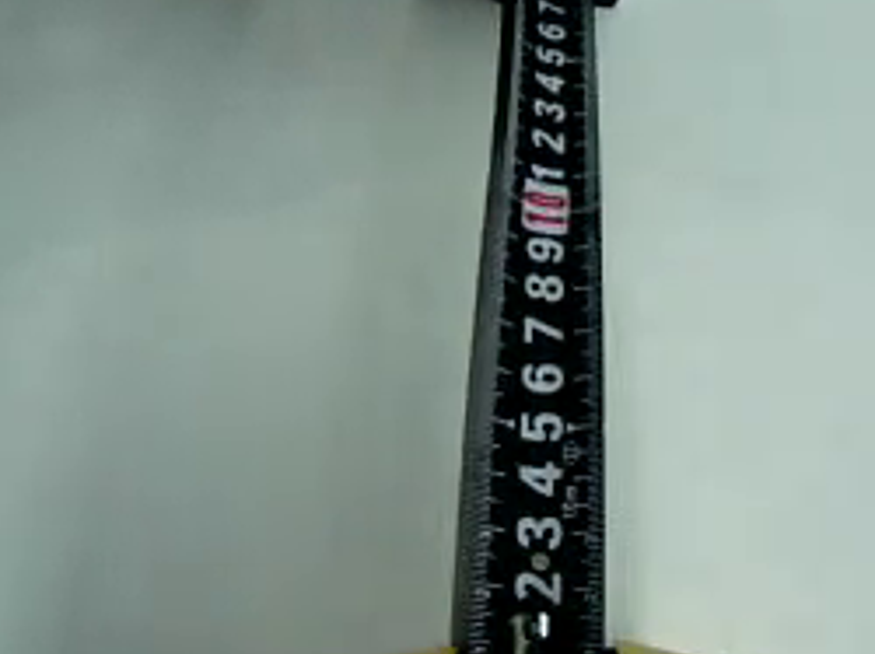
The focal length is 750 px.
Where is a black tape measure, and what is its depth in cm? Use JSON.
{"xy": [533, 501], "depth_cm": 12.0}
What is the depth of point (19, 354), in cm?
15.6
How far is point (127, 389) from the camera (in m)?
0.15
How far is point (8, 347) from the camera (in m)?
0.16
